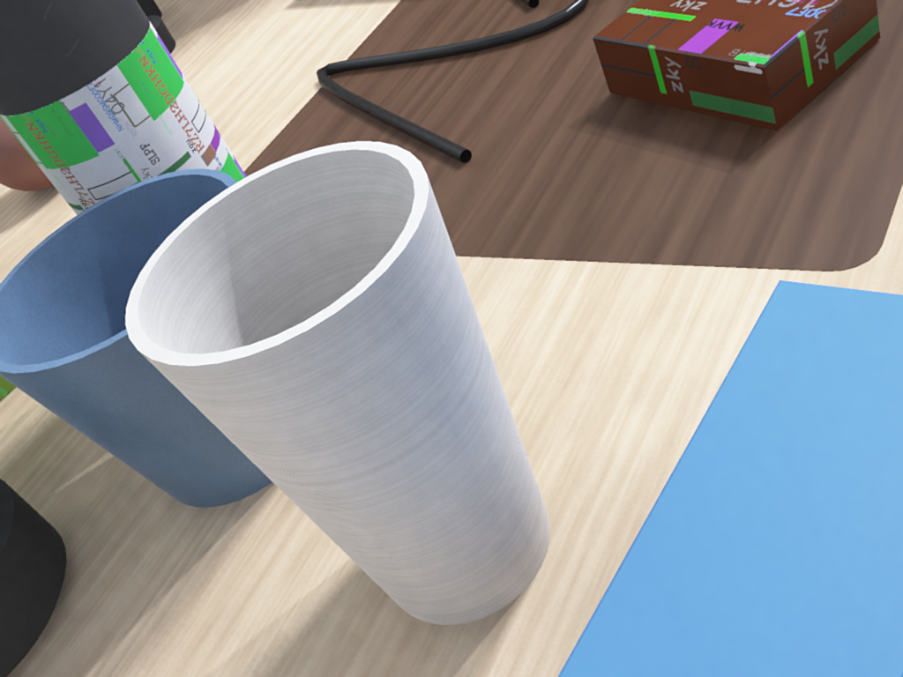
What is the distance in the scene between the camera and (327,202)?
0.231 m

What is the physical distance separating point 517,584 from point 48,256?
190mm

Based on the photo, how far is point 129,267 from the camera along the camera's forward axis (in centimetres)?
33.7

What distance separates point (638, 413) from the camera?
0.919 ft

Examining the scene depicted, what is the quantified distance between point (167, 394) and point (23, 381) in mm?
39

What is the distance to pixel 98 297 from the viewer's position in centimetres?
33.4

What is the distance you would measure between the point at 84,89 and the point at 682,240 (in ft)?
0.660

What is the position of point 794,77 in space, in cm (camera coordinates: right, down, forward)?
(12.1, -9.2, 34.4)

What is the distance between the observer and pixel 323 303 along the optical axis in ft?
0.807

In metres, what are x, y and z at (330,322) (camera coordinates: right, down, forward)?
(-0.022, -0.003, 0.175)

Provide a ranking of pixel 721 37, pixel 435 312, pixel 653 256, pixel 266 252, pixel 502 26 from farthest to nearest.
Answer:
pixel 502 26
pixel 721 37
pixel 653 256
pixel 266 252
pixel 435 312

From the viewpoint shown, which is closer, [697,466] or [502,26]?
[697,466]

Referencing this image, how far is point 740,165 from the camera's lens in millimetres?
344

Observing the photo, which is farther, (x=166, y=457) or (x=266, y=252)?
(x=166, y=457)

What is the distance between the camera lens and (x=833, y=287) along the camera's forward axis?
0.745 ft

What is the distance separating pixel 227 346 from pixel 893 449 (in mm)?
146

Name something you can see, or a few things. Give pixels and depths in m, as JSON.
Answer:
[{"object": "box", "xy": [735, 54], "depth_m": 0.345}]

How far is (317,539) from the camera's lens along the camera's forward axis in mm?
292
